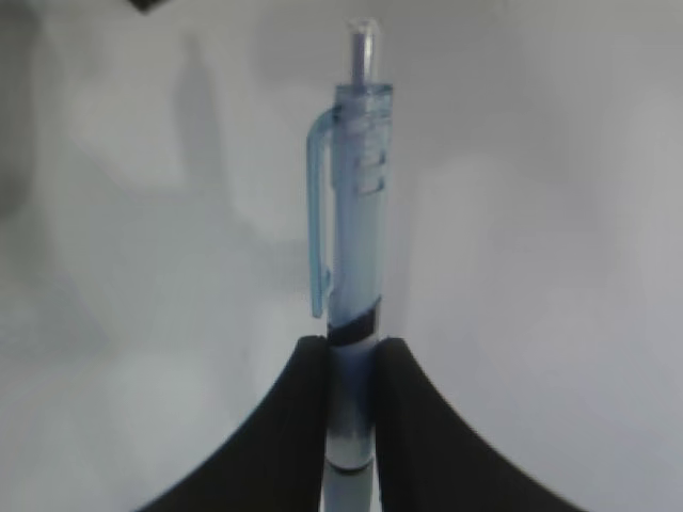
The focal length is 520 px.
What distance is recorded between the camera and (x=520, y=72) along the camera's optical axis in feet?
0.688

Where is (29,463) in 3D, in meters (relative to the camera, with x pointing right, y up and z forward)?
(-0.124, -0.089, 0.210)

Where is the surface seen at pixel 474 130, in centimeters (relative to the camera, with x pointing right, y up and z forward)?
(5.3, 4.3, 21.0)

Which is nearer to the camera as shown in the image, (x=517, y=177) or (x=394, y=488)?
(x=394, y=488)

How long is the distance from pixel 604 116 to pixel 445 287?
9.3 centimetres

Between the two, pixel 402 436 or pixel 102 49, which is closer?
pixel 402 436

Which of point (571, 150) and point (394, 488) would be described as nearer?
point (394, 488)

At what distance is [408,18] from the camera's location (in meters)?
0.208

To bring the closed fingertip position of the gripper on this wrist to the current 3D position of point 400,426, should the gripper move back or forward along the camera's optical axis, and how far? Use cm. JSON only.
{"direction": "back", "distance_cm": 3.3}

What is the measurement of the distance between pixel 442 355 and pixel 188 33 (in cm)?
16.2

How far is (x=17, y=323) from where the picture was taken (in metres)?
0.209

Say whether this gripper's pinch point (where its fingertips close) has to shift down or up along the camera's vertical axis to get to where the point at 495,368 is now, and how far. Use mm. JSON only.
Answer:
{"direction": "down", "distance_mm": 20}

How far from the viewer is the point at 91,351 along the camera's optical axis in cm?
21.0

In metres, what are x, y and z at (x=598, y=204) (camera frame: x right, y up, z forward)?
(0.102, 0.014, 0.212)

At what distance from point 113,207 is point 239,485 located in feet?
0.553

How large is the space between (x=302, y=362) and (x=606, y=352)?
15.9cm

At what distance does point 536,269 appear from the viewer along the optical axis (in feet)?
0.695

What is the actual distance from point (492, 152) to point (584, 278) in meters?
0.063

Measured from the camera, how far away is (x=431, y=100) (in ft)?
0.687

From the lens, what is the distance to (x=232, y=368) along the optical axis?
21.1 centimetres

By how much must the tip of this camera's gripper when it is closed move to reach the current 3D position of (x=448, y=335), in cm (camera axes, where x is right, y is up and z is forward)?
(4.1, -0.7, 9.1)

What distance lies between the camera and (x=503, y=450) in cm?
21.3

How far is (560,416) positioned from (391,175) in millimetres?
118

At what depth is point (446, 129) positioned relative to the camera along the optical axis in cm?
21.0

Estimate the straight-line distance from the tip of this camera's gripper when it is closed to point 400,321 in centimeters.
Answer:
9.4
